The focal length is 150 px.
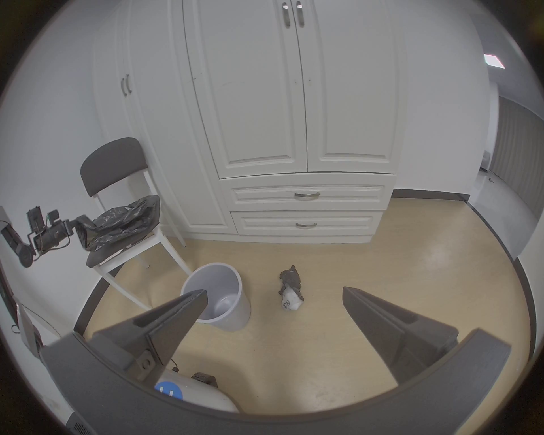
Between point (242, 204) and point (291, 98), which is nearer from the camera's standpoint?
point (291, 98)

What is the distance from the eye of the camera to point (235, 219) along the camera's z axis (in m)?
0.81

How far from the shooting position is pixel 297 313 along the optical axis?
55.9 cm

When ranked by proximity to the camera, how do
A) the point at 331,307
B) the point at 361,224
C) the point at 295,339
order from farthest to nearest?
the point at 361,224 → the point at 331,307 → the point at 295,339

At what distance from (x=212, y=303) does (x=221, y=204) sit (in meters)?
0.49

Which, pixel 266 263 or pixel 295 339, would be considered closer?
pixel 295 339

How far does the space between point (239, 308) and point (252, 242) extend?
506mm

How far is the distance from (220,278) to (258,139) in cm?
58.0

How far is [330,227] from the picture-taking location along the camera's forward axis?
0.74m

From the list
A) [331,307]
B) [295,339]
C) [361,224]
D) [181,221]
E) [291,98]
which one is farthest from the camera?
[181,221]

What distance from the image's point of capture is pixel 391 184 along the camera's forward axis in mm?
526

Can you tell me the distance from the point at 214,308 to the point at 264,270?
31.9 cm

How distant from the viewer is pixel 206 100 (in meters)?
0.44

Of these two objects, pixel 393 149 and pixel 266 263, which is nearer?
pixel 393 149

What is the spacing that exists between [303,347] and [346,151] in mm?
773

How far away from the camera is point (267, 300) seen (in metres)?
0.62

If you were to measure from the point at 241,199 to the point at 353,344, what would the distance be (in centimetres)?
79.9

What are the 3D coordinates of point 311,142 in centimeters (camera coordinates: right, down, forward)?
(14.7, -28.4, 50.6)

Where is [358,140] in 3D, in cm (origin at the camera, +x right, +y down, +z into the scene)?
(32.7, -29.1, 46.6)

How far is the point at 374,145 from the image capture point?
1.519 feet

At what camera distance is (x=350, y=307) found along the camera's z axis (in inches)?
3.13

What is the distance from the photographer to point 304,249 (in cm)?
83.6

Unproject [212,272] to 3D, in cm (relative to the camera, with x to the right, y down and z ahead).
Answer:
(-23.9, 21.8, 54.4)
